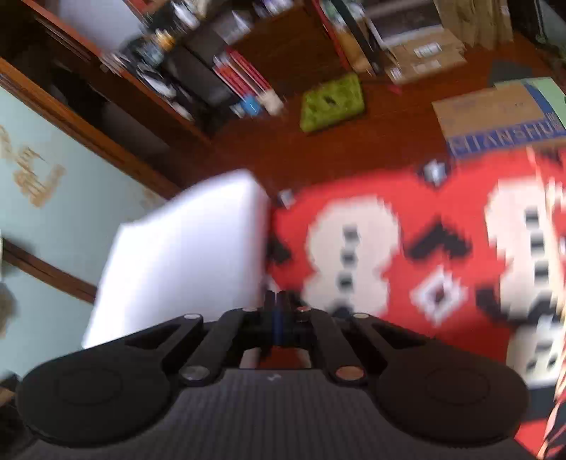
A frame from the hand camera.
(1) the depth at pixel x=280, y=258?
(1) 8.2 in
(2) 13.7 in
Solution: (1)
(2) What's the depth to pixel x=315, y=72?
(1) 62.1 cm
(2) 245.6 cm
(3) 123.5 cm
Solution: (3)
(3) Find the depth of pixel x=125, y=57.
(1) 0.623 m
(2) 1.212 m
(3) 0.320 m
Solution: (2)
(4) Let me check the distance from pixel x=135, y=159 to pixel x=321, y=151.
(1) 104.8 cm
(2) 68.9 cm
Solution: (1)
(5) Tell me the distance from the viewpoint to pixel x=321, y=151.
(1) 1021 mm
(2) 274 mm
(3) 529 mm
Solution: (1)
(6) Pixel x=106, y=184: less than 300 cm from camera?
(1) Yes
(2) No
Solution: (1)
